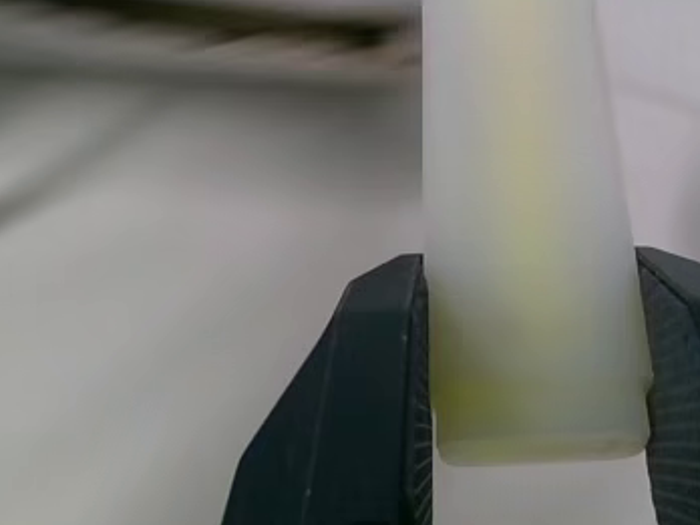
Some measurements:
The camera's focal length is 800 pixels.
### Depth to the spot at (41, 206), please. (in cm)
24.3 cm

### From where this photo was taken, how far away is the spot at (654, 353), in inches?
3.2 in

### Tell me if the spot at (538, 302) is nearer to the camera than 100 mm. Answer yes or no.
yes

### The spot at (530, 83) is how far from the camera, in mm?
96 mm

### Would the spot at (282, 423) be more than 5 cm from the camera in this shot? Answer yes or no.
yes

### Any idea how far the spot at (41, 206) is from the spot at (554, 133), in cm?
18.8 cm

